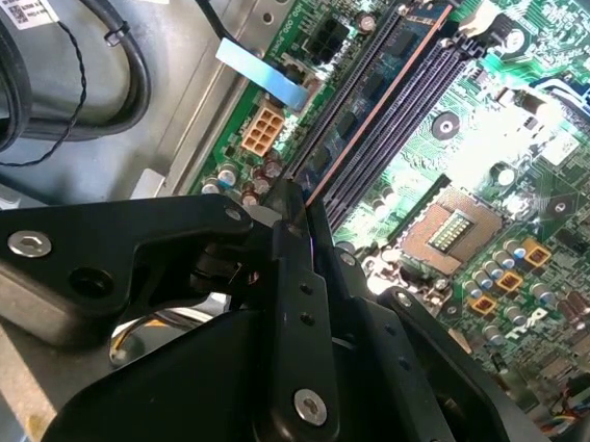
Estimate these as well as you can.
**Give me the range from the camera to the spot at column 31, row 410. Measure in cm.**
5.9 centimeters

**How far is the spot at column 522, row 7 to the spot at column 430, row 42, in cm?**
3.8 centimeters

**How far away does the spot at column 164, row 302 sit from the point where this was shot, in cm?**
9.8 centimeters

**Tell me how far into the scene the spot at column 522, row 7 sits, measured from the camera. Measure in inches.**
6.1 inches

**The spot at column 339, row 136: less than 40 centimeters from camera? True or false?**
true

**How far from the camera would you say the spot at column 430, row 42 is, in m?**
0.152 meters

